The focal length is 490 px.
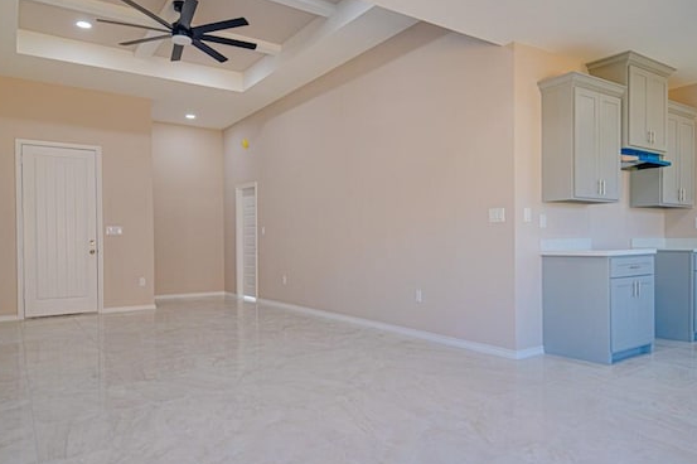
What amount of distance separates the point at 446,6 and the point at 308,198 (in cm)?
364

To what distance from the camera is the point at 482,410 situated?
113 inches

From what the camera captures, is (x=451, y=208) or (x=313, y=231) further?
(x=313, y=231)

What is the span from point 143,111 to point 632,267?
265 inches

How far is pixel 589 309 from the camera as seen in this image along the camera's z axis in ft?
12.8

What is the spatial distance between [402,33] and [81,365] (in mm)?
4384

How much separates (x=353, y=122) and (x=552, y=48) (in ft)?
7.85

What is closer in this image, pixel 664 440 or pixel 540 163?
pixel 664 440

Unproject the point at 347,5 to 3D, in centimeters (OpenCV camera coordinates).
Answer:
(-1, -224, 492)

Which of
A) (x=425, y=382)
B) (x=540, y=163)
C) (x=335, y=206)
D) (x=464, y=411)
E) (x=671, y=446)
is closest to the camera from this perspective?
(x=671, y=446)

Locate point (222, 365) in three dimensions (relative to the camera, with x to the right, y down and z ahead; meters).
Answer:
(-1.03, 1.09, 4.04)

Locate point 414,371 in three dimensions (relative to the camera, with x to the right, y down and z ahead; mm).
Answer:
(509, 1080, 3752)

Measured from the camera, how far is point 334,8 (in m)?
5.03

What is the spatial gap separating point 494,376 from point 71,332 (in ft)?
15.4

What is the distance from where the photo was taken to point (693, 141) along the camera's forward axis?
17.6 ft

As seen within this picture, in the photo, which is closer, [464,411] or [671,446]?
[671,446]

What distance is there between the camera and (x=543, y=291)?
4.24 meters

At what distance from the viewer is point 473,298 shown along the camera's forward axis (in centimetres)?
443

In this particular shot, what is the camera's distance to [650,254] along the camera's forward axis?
4.18 metres

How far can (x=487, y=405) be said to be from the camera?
2.96 metres

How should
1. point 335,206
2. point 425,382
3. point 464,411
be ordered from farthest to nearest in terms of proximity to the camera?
1. point 335,206
2. point 425,382
3. point 464,411

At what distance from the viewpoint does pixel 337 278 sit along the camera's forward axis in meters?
6.19

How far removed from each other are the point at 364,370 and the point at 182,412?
4.66ft
